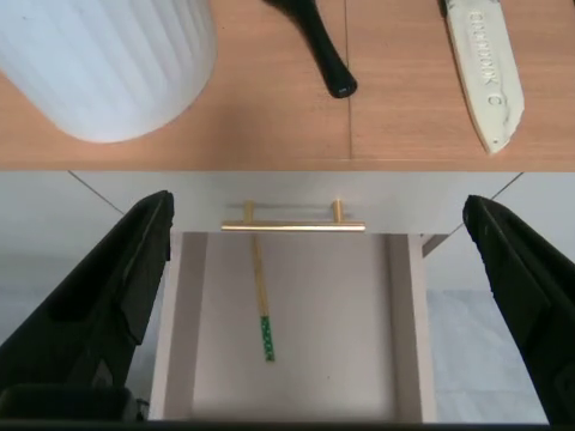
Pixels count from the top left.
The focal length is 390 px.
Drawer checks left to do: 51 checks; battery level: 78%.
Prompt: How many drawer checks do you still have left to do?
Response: I have 51 drawer checks left to do.

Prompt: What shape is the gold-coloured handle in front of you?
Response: A long, thin straight bar

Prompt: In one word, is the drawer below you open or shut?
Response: Open

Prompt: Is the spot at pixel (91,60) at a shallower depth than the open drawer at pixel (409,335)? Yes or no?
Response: yes

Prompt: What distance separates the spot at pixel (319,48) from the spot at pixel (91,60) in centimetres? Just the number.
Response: 17.2

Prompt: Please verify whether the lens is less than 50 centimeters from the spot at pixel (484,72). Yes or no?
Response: yes

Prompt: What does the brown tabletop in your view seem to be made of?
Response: It seems to be made of wood or a wood-look material.

